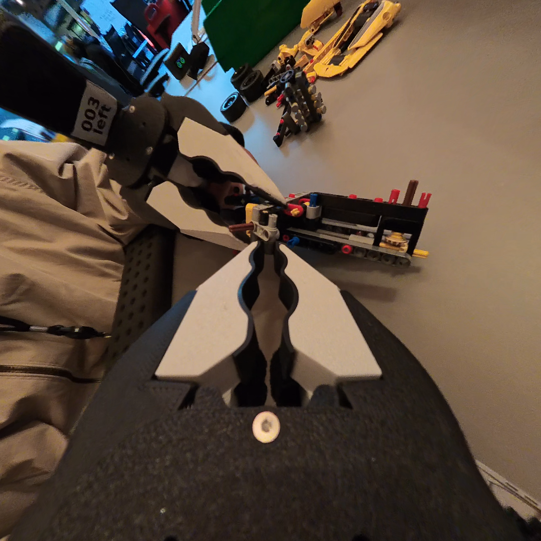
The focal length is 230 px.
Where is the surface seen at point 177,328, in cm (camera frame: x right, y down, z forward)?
(-3.2, 2.0, 7.8)

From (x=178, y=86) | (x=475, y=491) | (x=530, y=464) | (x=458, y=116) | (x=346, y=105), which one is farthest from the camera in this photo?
(x=178, y=86)

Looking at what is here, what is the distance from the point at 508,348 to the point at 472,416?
39mm

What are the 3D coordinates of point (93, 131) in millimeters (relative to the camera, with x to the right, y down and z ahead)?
(-136, -107, 175)

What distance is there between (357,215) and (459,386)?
0.108m

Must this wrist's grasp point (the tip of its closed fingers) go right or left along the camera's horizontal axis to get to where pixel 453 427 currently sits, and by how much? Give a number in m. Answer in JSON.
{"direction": "right", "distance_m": 0.043}

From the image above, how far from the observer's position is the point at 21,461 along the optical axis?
0.246 meters

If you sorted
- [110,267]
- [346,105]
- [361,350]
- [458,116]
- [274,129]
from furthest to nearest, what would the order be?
[110,267] → [274,129] → [346,105] → [458,116] → [361,350]

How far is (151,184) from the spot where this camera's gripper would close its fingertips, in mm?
111

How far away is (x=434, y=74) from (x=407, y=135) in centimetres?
7.0

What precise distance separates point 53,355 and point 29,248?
14.4 cm

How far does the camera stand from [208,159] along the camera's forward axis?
0.161m

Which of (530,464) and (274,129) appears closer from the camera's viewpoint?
(530,464)

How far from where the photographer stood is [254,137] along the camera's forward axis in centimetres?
34.5

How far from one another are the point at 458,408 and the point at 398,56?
1.077ft

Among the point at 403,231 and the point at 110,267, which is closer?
the point at 403,231

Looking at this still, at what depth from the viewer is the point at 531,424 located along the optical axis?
0.337 feet

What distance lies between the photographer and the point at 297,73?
234 mm

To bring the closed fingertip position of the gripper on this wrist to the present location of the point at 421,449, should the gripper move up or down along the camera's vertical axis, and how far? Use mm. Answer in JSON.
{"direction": "down", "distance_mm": 51}

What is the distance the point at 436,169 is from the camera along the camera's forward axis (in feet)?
0.567

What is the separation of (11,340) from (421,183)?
17.89 inches

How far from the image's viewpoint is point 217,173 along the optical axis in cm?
18.5

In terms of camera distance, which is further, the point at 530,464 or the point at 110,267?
the point at 110,267

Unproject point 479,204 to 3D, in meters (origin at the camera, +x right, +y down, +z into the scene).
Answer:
(0.137, -0.043, 0.148)

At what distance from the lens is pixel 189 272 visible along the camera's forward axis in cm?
29.6

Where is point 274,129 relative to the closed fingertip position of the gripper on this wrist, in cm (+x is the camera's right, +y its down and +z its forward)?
(0.6, -18.4, 16.9)

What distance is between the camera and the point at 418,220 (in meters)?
0.131
